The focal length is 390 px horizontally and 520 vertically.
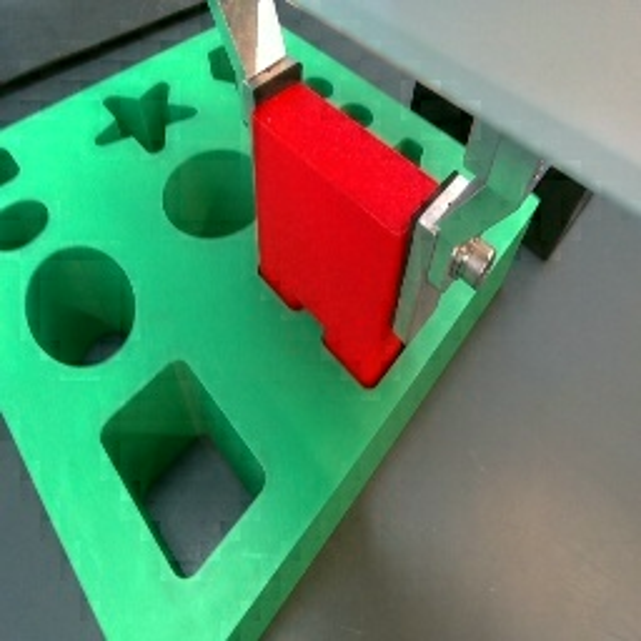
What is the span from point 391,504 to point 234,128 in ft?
0.568

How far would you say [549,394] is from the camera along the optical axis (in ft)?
0.694

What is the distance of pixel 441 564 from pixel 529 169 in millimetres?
134

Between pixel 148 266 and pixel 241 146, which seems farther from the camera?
pixel 241 146

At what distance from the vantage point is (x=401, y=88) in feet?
1.154

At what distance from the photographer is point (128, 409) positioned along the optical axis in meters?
0.146

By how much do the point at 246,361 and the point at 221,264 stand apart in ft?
0.136

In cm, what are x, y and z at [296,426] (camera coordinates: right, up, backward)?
(-0.6, -2.8, -14.2)

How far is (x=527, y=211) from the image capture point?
0.204m

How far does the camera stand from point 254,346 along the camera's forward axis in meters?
0.157

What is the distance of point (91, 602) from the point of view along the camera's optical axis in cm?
11.3

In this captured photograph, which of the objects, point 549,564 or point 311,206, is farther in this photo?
point 549,564

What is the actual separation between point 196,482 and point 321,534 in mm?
65

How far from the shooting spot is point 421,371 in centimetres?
15.9

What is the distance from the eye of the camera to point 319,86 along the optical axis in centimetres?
25.5

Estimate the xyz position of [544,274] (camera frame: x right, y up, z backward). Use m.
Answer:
(0.151, 0.024, -0.253)

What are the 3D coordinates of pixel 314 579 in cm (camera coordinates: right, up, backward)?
(0.1, -8.1, -16.4)

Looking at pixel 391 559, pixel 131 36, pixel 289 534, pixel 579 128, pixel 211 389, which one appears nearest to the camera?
pixel 579 128

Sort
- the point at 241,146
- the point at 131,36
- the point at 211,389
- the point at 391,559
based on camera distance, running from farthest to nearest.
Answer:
the point at 131,36
the point at 241,146
the point at 391,559
the point at 211,389

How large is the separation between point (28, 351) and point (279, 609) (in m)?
0.125

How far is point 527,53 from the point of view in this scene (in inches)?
2.42

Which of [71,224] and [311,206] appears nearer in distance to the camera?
[311,206]
